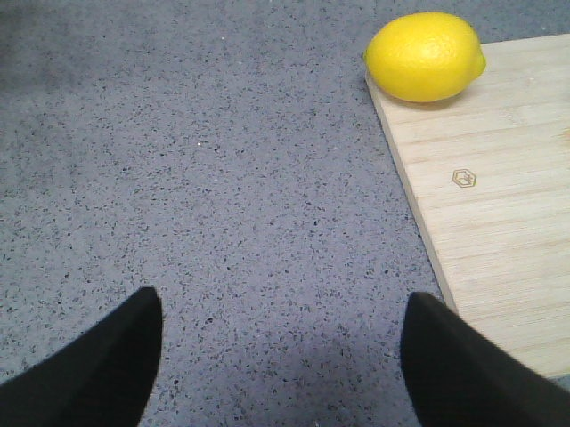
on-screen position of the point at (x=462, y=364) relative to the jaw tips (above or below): Below.
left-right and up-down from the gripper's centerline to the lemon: Right: 10.4 centimetres; up: 5.4 centimetres.
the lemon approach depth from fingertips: 23.4 centimetres.
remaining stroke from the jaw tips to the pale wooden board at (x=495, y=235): 17.6 centimetres.
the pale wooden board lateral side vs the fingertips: Right.
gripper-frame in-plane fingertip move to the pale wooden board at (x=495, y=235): Right: 14.7 centimetres; down: 6.0 centimetres.
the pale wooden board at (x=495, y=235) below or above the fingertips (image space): Above.
